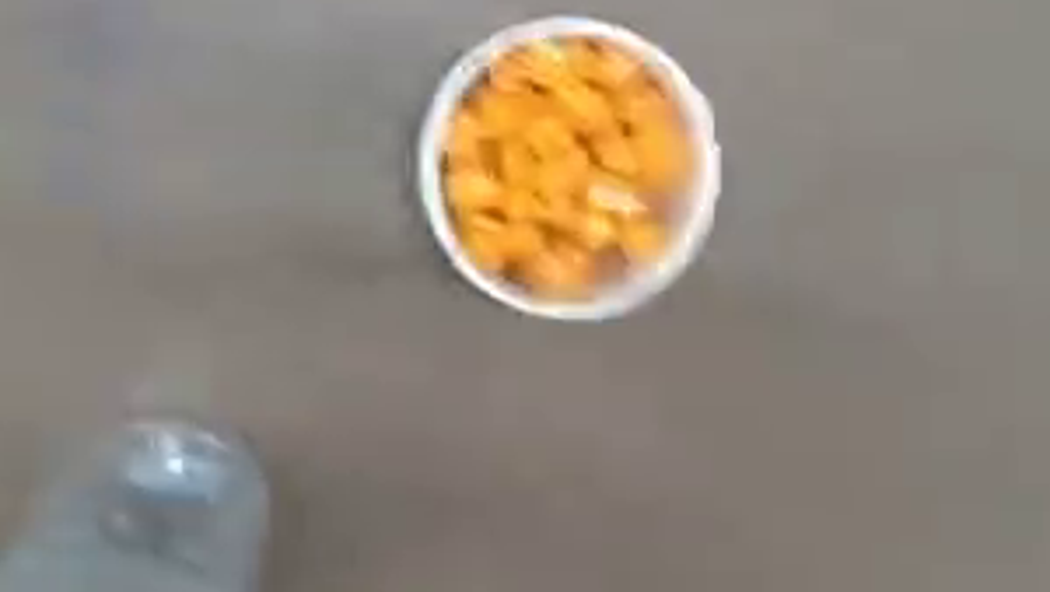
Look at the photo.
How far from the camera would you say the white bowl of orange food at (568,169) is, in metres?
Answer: 0.540
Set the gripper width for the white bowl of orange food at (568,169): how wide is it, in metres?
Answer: 0.119
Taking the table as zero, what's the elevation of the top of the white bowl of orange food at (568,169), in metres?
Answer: 0.062
